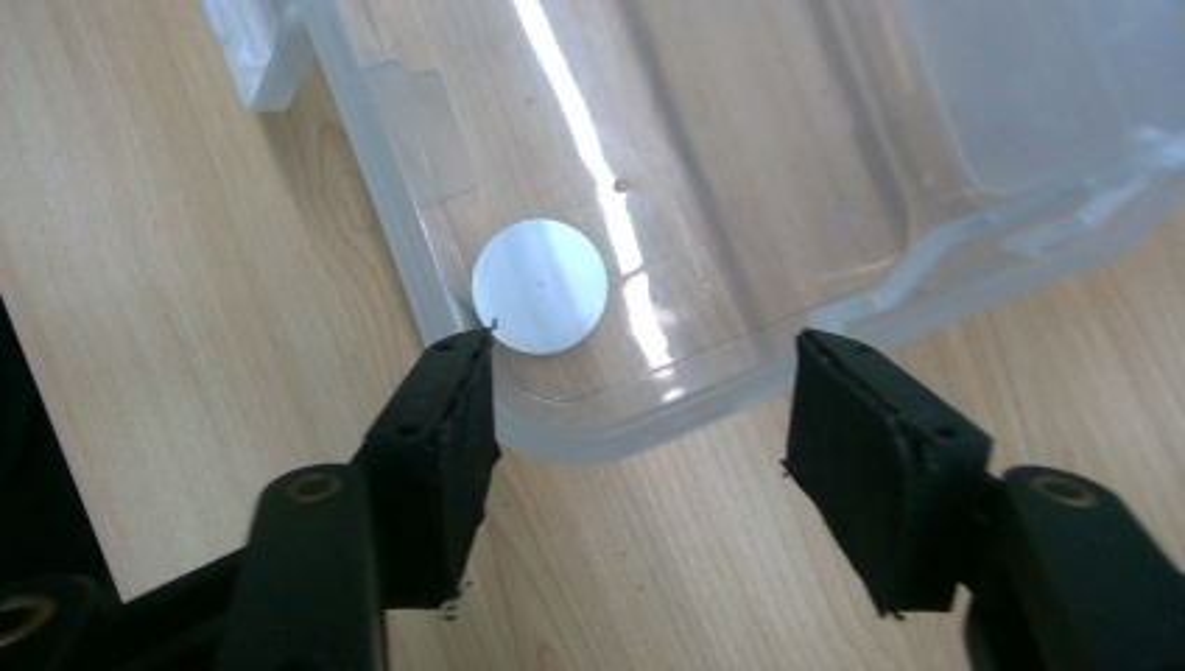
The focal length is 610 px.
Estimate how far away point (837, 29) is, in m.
0.25
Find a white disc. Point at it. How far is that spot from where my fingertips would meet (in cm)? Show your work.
Where the fingertips would meet: pixel (639, 370), depth ≈ 11.2 cm
White disc: pixel (540, 283), depth ≈ 17.9 cm
Ahead = object depth - fingertip depth = 17.9 - 11.2 = 6.7 cm
Right of the fingertips ≈ -2.4 cm
Down from the fingertips ≈ -2.2 cm
Straight-line distance = √(ahead² + right² + down²) = √(6.7² + (-2.4)² + (-2.2)²) = 7.4 cm
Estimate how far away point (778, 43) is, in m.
0.24
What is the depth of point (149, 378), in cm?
22.1
